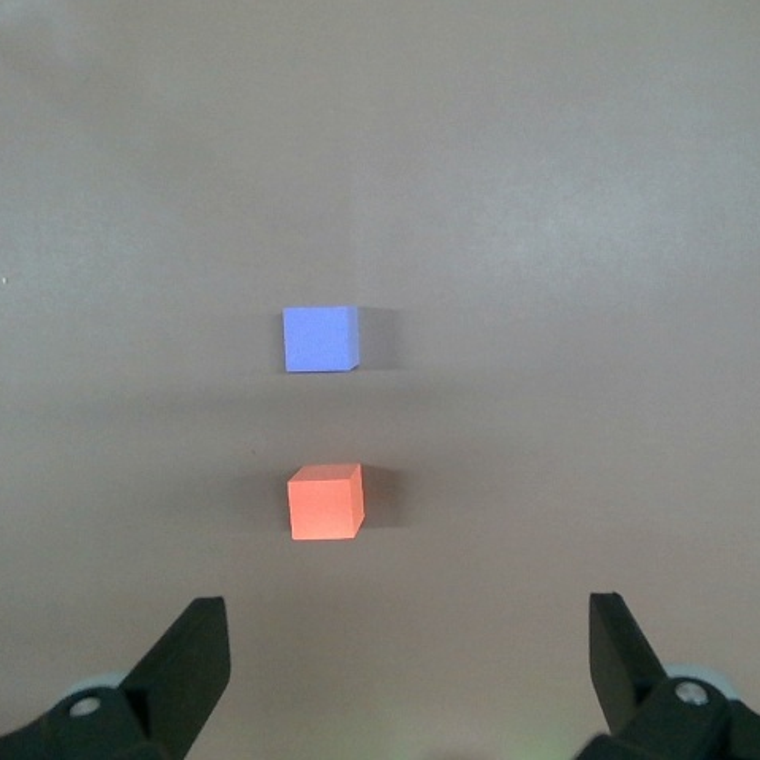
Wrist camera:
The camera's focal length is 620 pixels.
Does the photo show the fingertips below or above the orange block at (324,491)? The fingertips appear below the orange block at (324,491) in the photo.
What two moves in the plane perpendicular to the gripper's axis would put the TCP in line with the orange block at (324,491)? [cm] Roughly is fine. You'd move 11 cm to the left and 10 cm down.
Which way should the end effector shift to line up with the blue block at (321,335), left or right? Confirmed: left.
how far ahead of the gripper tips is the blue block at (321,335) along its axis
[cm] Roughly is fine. Roughly 42 cm.
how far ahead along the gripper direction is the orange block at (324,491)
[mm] About 425 mm along the axis.
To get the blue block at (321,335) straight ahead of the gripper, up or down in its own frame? For pointing at the blue block at (321,335), the required vertical shift in the gripper's frame is up.
